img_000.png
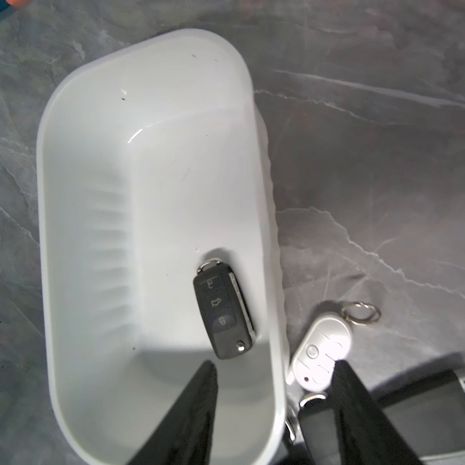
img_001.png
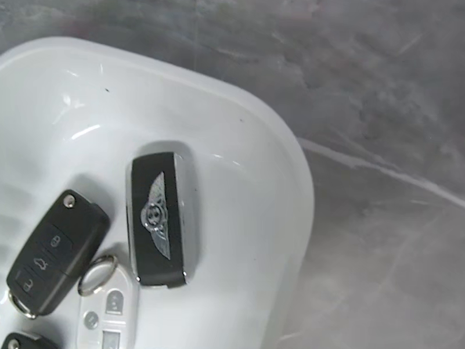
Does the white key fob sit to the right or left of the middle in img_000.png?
Right.

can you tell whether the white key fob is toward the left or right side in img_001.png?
Left.

